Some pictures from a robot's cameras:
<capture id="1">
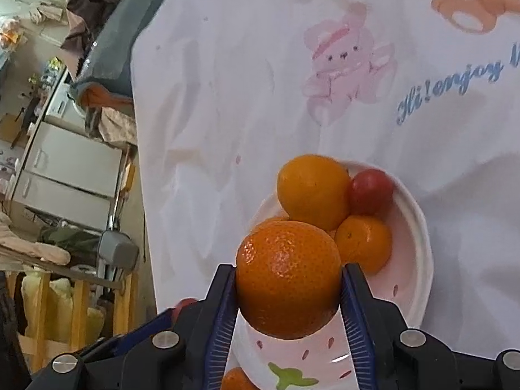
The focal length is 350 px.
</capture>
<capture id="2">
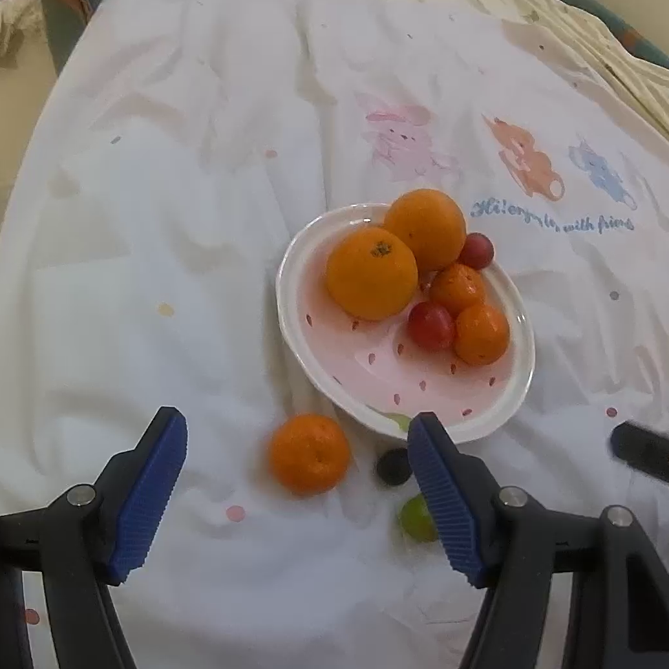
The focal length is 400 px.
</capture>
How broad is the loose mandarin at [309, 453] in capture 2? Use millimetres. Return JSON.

{"answer_mm": 46}

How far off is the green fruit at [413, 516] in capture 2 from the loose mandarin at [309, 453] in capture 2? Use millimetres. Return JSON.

{"answer_mm": 73}

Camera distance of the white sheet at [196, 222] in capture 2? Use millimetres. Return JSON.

{"answer_mm": 277}

